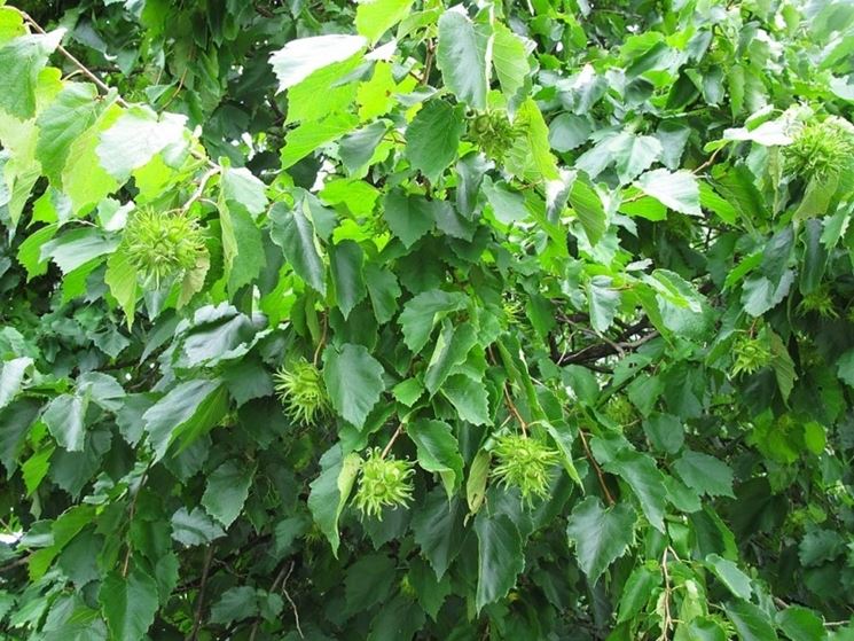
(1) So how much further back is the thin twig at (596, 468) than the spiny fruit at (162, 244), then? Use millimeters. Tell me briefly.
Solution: 217 millimeters more distance.
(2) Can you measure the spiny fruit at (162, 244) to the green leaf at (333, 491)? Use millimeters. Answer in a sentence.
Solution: I get 216 millimeters.
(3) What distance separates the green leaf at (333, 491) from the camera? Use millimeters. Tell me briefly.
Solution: Around 958 millimeters.
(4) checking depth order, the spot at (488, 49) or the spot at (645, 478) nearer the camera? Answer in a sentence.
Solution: That's the spot at (488, 49).
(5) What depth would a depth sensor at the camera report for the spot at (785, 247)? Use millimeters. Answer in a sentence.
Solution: It's roughly 1211 millimeters from the lens.
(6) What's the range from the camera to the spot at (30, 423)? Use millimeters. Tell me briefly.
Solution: Close to 1143 millimeters.
